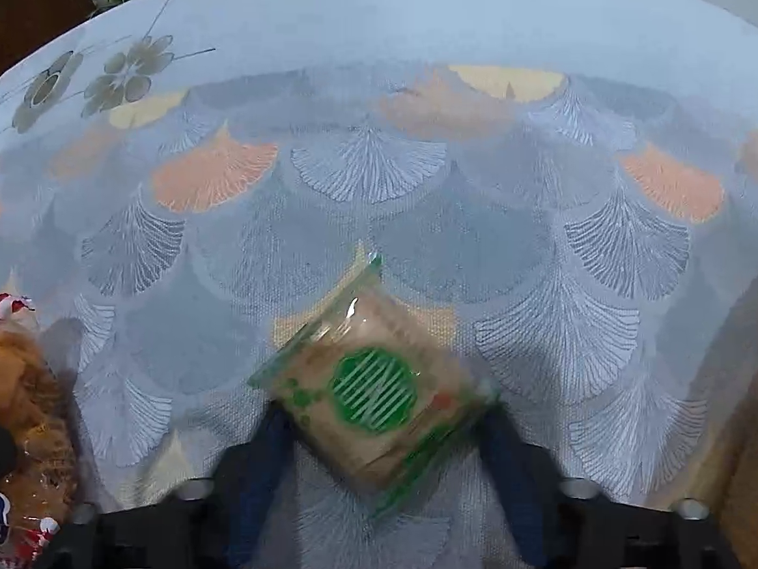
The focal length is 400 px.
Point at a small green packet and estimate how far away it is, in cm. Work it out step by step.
Position in the image: (366, 382)
Edge pixels: (313, 319), (443, 451)
Size in the image = √((443 - 313)² + (451 - 319)²) = 185 px
True size ≈ 5.3 cm
Distance from the camera = focal length · true size / size in the image = 400 · 5.3 / 185 = 11.5 cm
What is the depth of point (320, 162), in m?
0.142
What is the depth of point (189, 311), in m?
0.128
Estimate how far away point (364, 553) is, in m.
0.106
